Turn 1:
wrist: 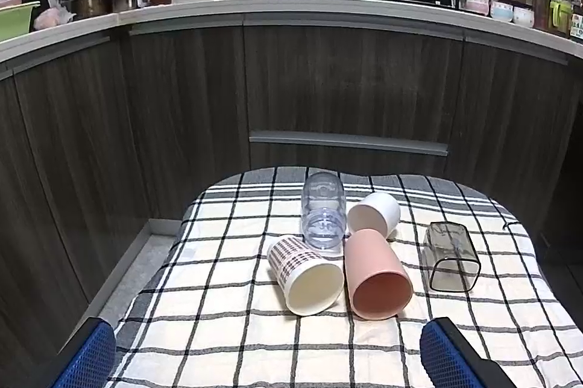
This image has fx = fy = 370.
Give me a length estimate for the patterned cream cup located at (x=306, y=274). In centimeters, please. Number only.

10

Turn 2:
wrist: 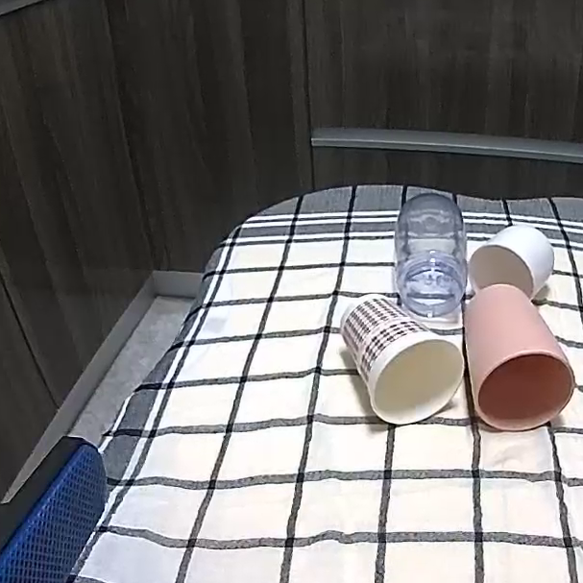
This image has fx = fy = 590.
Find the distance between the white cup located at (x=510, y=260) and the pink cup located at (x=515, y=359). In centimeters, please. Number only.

11

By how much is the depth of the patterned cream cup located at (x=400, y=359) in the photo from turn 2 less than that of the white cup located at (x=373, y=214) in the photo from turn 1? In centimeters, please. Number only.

10

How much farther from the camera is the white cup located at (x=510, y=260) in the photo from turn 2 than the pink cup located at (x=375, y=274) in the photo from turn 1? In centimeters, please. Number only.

12

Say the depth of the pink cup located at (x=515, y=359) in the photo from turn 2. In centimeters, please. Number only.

43

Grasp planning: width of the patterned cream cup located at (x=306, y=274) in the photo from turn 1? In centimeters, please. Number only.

7

